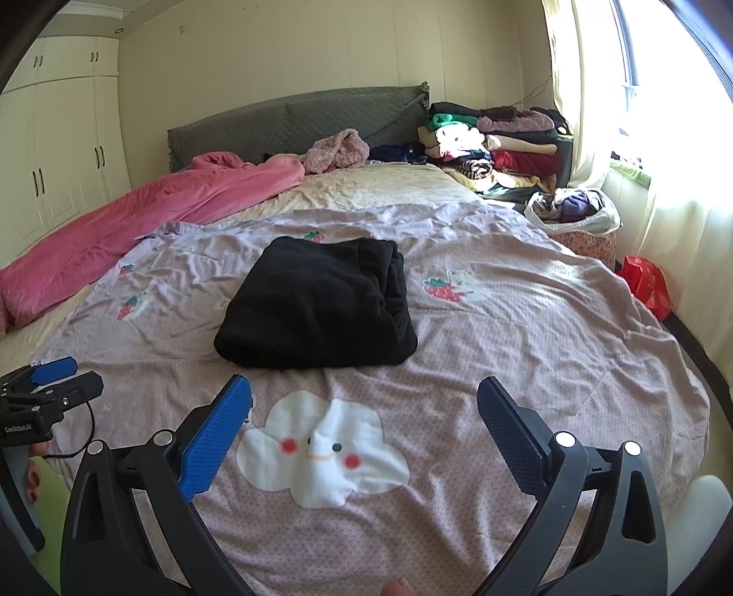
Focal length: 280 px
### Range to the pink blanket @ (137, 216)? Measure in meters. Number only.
0.750

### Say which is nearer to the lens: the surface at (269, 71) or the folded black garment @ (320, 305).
folded black garment @ (320, 305)

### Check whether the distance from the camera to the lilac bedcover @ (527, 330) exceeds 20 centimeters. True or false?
True.

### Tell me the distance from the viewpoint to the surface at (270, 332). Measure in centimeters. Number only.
26.0

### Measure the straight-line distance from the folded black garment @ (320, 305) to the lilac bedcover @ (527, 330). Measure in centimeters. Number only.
23.5

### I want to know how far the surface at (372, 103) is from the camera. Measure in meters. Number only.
1.729

